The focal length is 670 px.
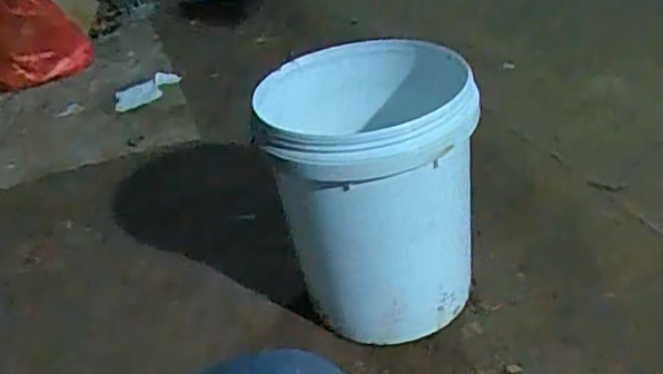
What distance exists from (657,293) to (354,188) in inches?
19.93

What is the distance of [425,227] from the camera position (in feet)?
2.941

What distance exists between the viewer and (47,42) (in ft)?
5.810

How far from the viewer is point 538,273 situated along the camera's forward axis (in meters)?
1.036

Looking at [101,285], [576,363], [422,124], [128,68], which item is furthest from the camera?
[128,68]

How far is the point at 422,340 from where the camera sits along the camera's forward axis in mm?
981

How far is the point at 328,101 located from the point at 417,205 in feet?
0.890

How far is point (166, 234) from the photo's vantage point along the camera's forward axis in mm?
1145

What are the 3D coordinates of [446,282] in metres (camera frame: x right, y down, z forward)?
(0.164, 0.135, 0.948)

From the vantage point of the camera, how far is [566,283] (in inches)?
40.00

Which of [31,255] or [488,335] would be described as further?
[31,255]

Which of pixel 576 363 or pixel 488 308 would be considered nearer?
pixel 576 363

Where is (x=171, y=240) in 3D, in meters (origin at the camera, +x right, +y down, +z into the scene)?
(-0.276, 0.093, 1.151)

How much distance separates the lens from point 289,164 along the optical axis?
0.832m

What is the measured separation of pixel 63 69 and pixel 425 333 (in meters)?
1.236

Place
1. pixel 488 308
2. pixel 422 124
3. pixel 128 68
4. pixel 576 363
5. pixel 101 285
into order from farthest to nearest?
1. pixel 128 68
2. pixel 101 285
3. pixel 488 308
4. pixel 576 363
5. pixel 422 124

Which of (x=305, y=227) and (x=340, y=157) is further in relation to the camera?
(x=305, y=227)

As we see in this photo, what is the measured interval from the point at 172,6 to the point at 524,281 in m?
1.443

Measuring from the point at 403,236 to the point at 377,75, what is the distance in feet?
0.974

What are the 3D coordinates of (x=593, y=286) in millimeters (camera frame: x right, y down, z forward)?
(396, 150, 1007)

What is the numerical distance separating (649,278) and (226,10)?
149.5 centimetres

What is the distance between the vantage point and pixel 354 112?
3.579 feet

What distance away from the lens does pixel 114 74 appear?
179.9 cm
